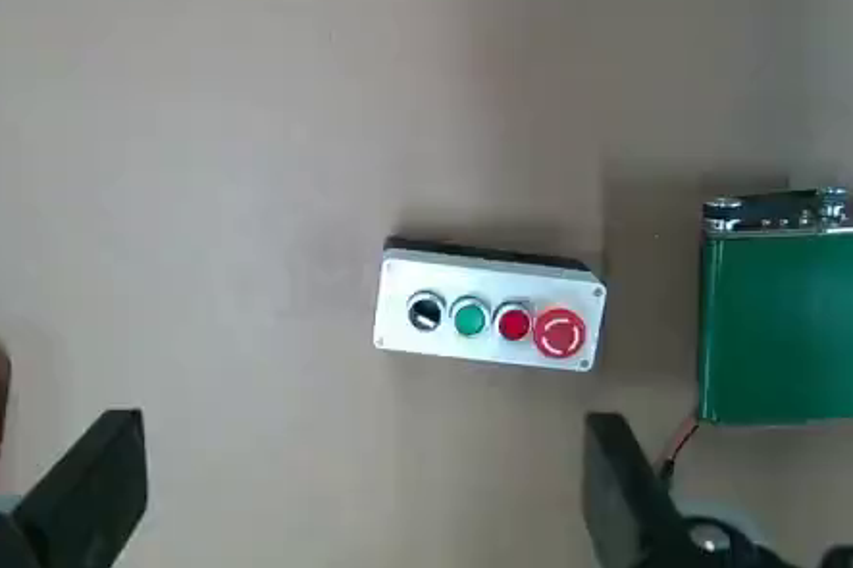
Approach-axis distance from fingertips to the green button at pixel (468, 320), please. Report lengths in mm. No need to be exact. Just the number.
390
Give me the side offset to the green button at pixel (468, 320), measured from the fingertips. Report lengths in mm. No need to be exact. Just the number. Positive means right.
+46
Tell me which way, left or right, the TCP should go for the emergency-stop button at pixel (557, 330).
right
How far should I advance the hand so its fingertips are level with the emergency-stop button at pixel (557, 330) (mm)? No need to be exact. Just the number.
383
